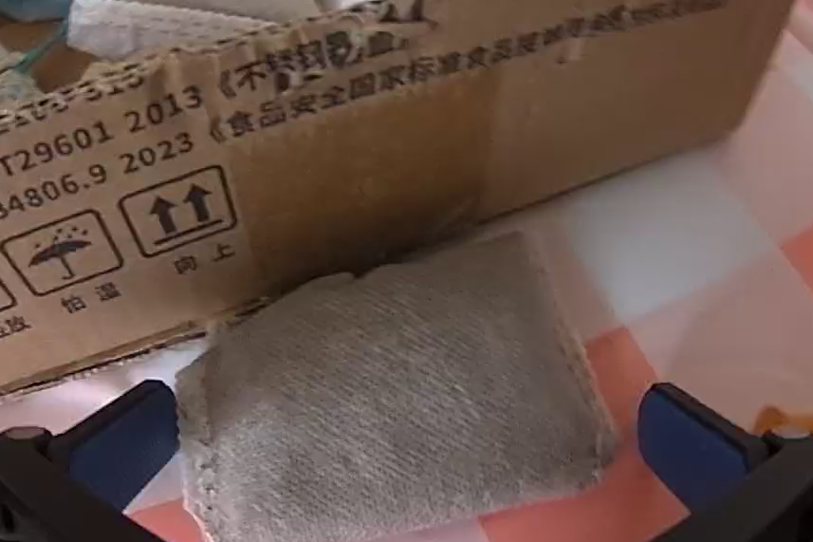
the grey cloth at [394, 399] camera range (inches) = 5.5
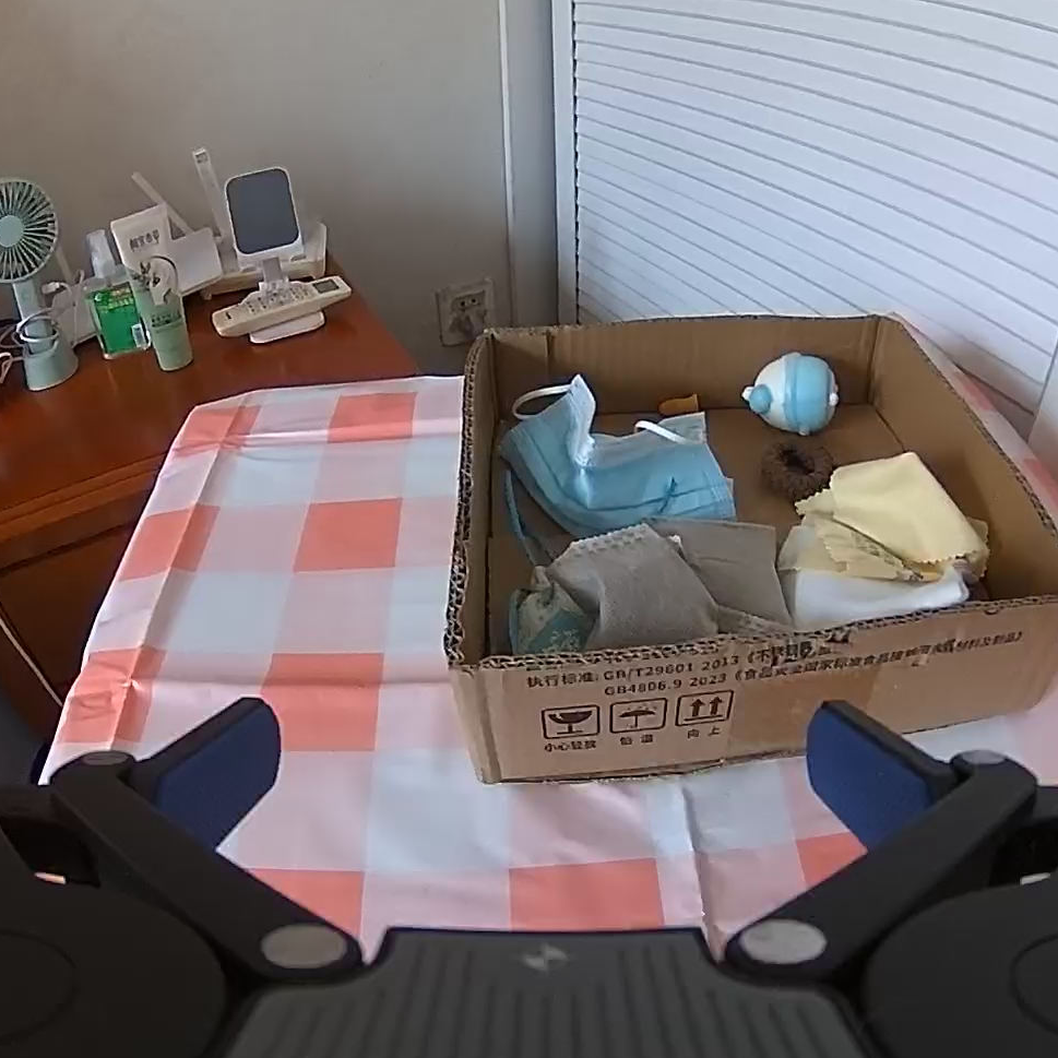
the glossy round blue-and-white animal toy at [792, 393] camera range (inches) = 17.5
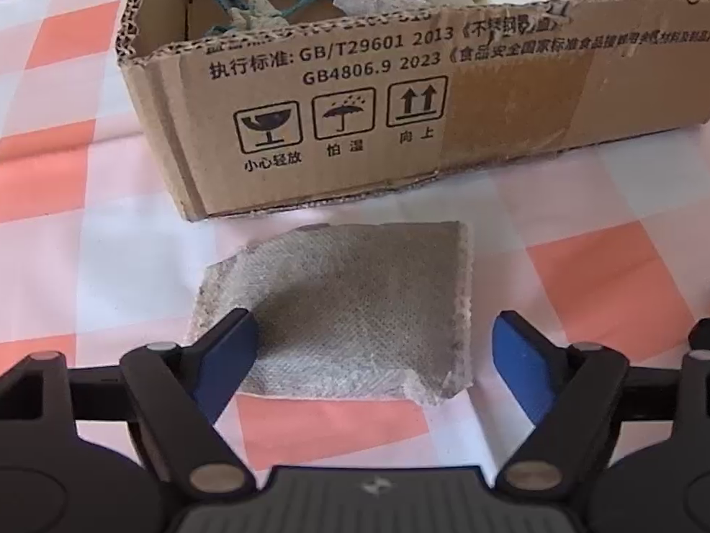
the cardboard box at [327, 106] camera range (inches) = 6.5
